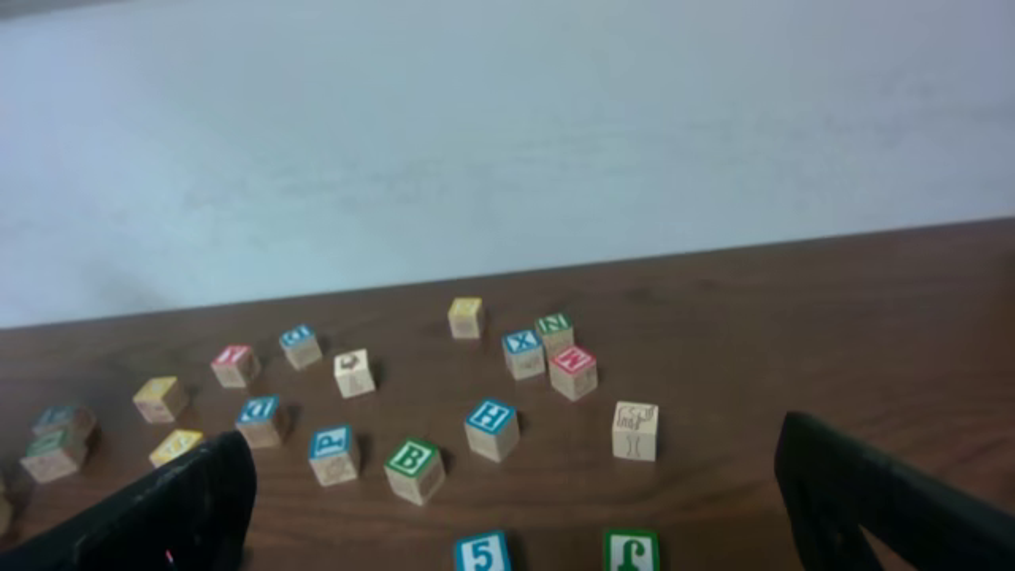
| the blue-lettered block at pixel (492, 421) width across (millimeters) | 43 |
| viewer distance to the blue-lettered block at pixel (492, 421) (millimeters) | 389 |
